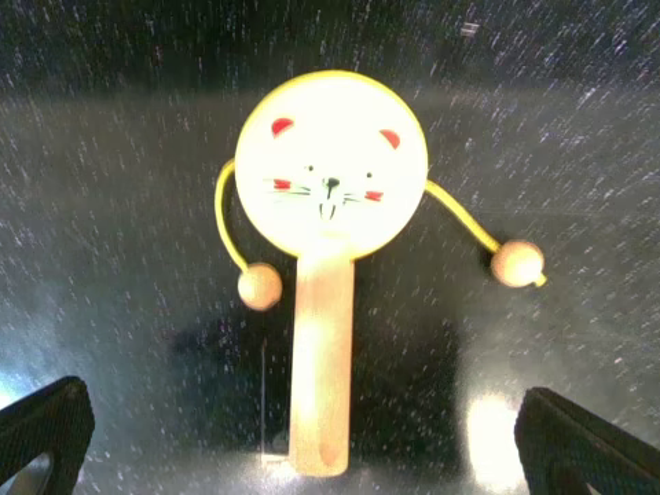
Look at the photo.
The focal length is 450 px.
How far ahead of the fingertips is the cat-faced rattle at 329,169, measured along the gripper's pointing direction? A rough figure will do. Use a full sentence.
Projected onto the approach axis, the distance from the fingertips to the cat-faced rattle at 329,169 comes to 0.03 metres.

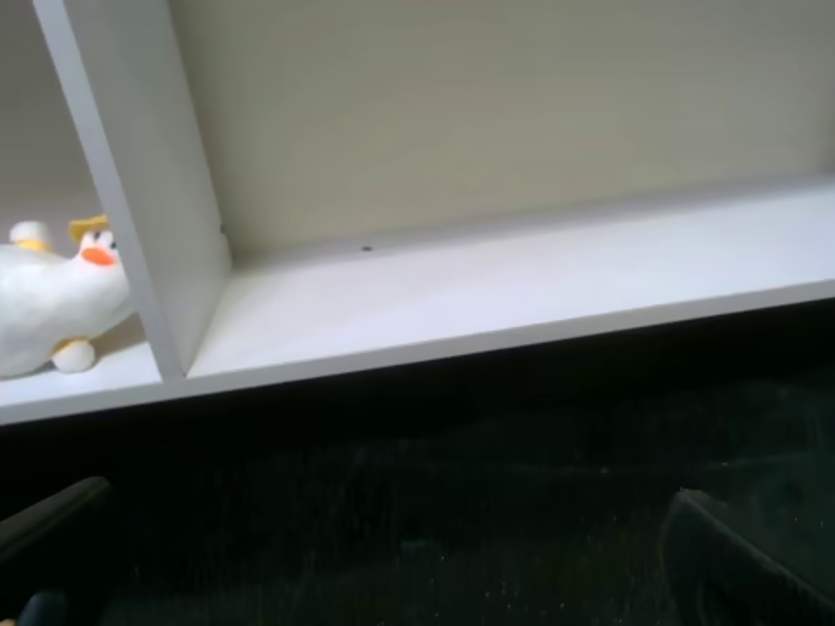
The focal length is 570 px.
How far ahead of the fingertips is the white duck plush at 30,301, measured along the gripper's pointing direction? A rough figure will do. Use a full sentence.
Projected onto the approach axis, the distance from the fingertips to the white duck plush at 30,301 comes to 0.19 metres.

